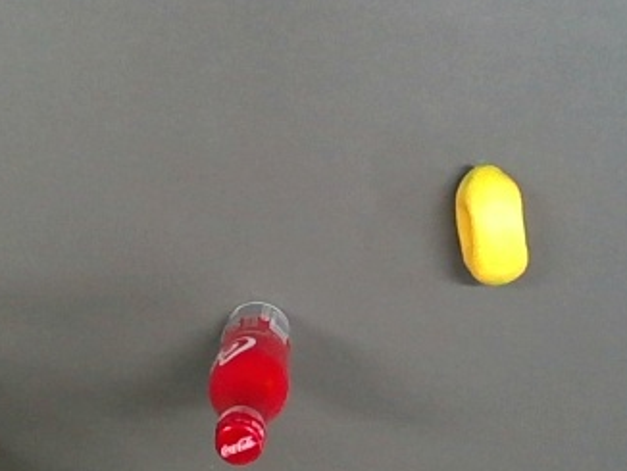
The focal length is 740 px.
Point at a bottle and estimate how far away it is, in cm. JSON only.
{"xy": [249, 377], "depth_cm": 45.1}
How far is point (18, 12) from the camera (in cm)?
51.9
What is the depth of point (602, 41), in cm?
51.2
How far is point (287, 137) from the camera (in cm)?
53.8
